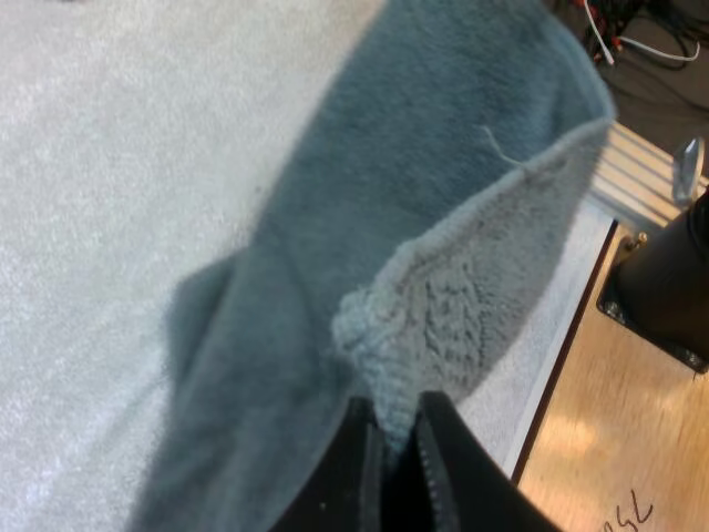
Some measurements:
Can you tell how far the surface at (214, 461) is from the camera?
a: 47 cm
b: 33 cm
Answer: b
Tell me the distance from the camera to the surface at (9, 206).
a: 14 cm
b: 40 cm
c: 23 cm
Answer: b
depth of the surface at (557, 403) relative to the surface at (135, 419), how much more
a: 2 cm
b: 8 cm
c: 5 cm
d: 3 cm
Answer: b
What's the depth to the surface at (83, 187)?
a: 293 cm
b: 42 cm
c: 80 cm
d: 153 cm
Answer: b
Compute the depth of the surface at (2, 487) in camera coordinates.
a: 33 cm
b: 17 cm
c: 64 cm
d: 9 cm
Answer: a
